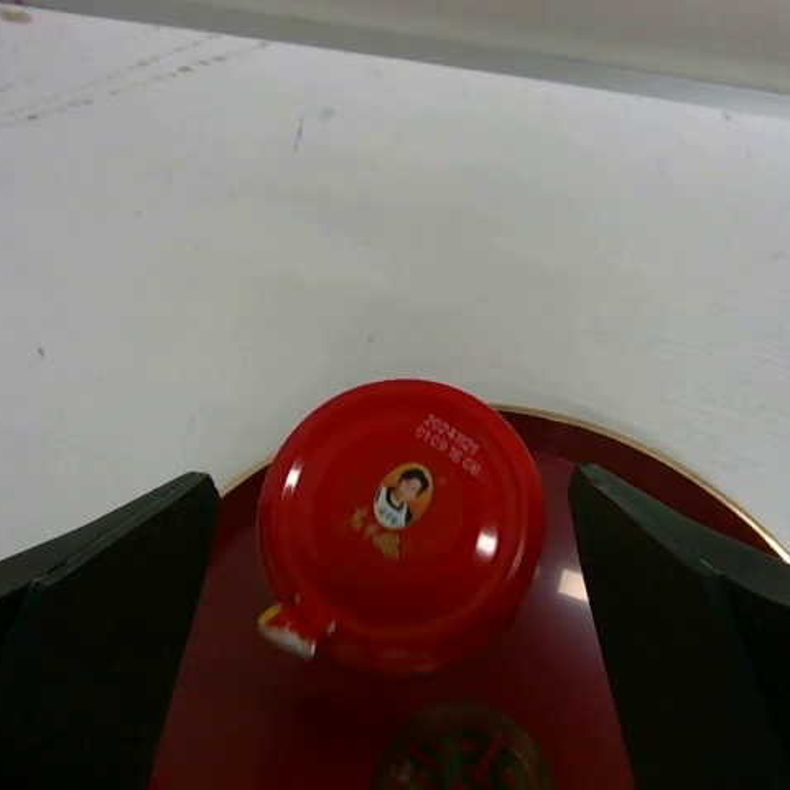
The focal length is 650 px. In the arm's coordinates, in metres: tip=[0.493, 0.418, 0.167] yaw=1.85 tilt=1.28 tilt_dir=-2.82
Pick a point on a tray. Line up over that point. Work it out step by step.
Tray: pixel (262, 720)
Spot straight below the gripper: (391, 484)
Error right in the picture ≈ -0.074 m
Error up in the picture ≈ -0.057 m
Picture right, in the arm's axes = (cos(yaw), sin(yaw)) = (cos(1.85), sin(1.85)) = (-0.276, 0.961)
Picture up, in the arm's axes = (-sin(yaw), cos(yaw)) = (-0.961, -0.276)
Move = error right × picture right + error up × picture up = -0.074 × (-0.276, 0.961) + (-0.057) × (-0.961, -0.276) = (0.075, -0.055) m
Goal = tip + move = (0.493, 0.418) + (0.075, -0.055) = (0.568, 0.363) m
Length of the move = √(0.075² + (-0.055)²) = 0.093 m
Lined up before the move (within 0.02 m)? 0.093 ≥ 0.02, so no
